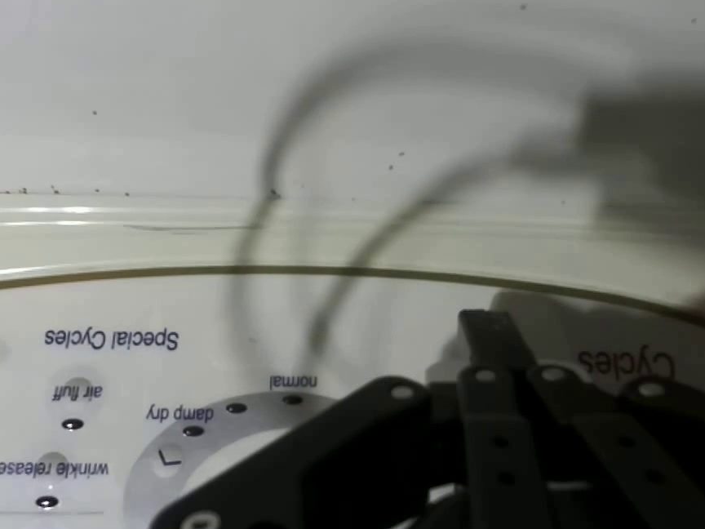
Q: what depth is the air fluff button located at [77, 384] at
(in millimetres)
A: 189 mm
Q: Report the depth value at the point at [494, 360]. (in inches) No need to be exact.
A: 5 in
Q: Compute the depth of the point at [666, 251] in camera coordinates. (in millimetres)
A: 201 mm
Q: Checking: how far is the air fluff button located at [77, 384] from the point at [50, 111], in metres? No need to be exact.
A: 0.08 m
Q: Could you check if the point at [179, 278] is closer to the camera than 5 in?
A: No
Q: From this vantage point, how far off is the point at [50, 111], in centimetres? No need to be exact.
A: 19 cm
